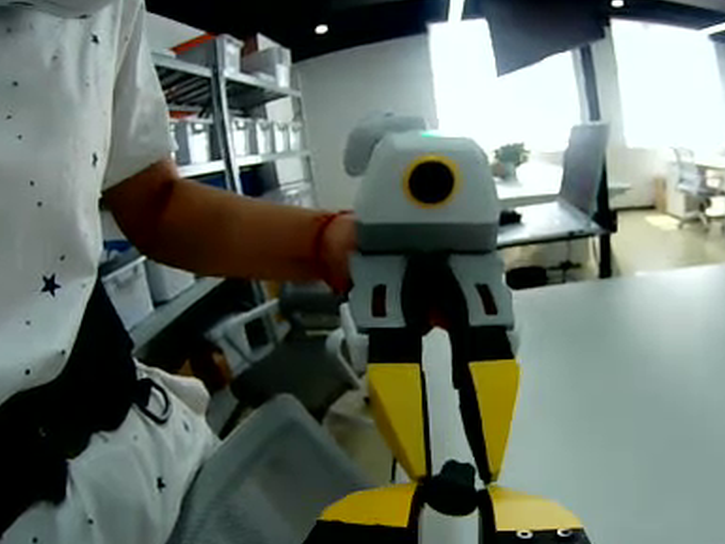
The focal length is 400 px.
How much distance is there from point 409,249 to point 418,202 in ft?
0.097

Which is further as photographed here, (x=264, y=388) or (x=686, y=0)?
(x=686, y=0)

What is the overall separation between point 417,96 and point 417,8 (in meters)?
1.130

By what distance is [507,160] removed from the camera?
3.161m

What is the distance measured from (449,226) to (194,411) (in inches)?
10.97

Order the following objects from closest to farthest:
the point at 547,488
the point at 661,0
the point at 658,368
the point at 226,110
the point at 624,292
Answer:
the point at 547,488 < the point at 658,368 < the point at 624,292 < the point at 226,110 < the point at 661,0

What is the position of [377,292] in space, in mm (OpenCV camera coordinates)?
(7, 10, 199)

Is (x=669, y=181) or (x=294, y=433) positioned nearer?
(x=294, y=433)

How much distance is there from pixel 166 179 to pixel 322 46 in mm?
4813

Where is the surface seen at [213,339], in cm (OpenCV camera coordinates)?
(-67.6, 28.9, 169.2)

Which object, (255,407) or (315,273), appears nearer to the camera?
(315,273)

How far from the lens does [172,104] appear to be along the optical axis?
2.209 meters

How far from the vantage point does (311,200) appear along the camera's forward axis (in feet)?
11.860

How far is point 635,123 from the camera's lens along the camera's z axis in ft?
12.063

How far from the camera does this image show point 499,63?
3.572ft

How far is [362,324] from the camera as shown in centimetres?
17.7

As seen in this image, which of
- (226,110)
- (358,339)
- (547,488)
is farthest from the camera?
(226,110)

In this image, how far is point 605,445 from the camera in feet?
1.127

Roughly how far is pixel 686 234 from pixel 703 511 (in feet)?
13.649

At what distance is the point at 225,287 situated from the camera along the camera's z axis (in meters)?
2.033

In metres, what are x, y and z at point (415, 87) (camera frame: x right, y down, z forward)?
(0.521, -2.110, 4.190)

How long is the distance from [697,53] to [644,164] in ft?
5.944

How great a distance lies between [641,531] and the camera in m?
0.229
